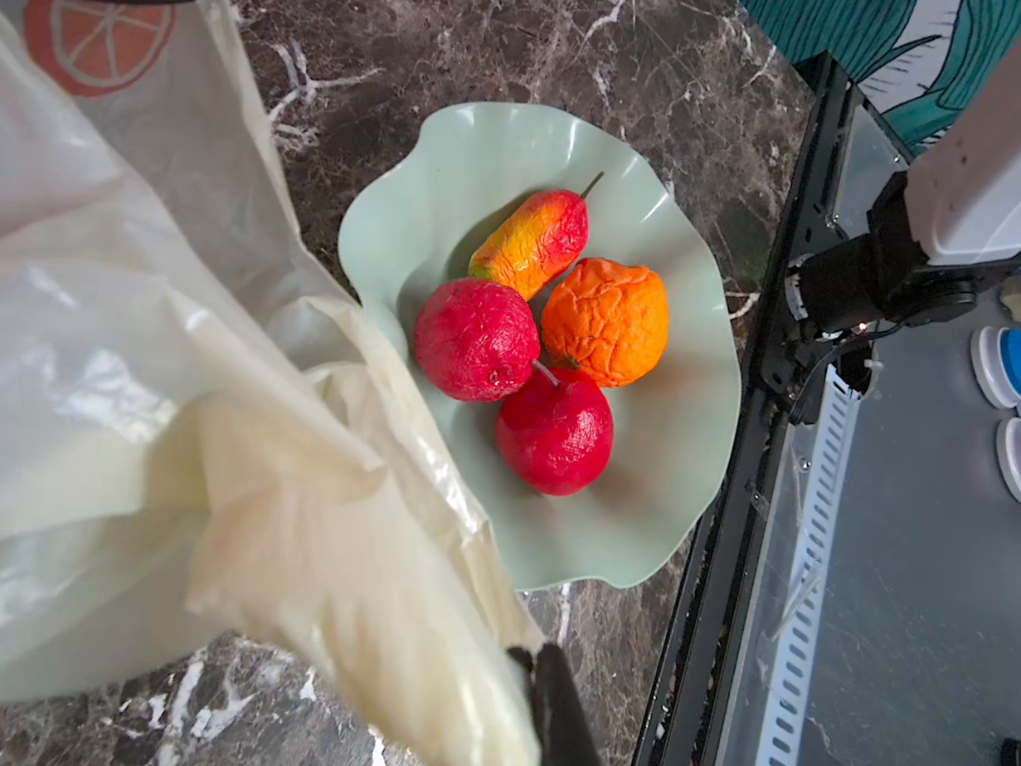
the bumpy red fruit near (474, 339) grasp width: 57 mm.
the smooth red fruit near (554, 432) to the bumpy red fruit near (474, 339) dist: 56 mm.
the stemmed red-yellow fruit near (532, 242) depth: 289 mm.
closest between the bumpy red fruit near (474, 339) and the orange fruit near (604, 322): The bumpy red fruit.
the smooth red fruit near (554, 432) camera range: 260 mm.
